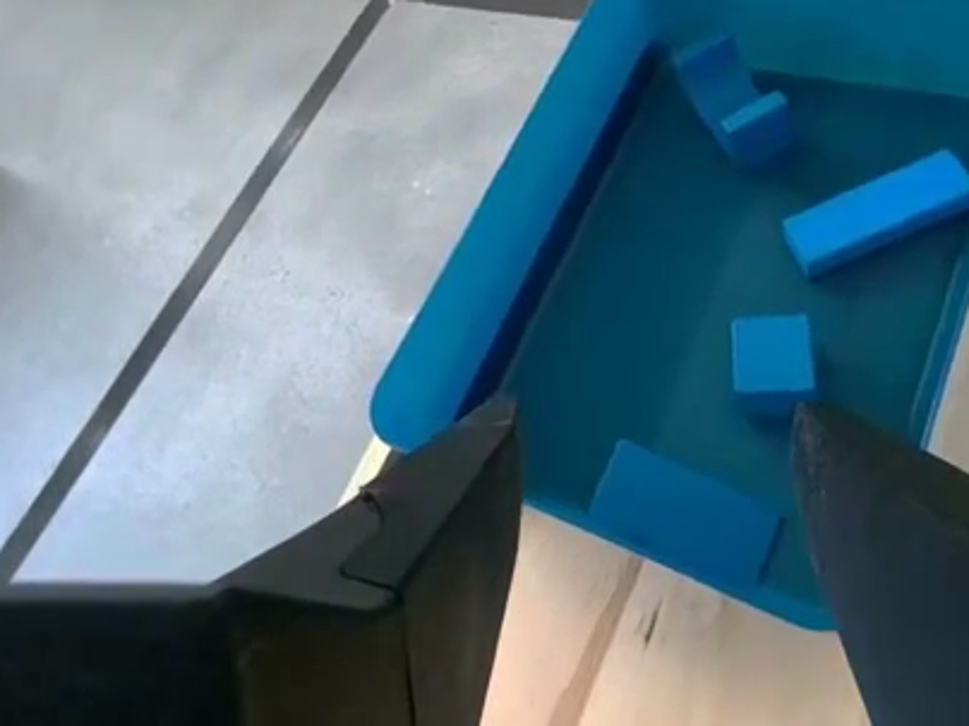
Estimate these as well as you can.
Should a stitched panorama frame go on the right or left edge to reveal more space on the blue block @ (915,197)'s side of the gripper?

right

On which side of the blue block @ (915,197), left or right as the camera sees it, should a brace go so it doesn't tip when the gripper pushes it sideways?

right

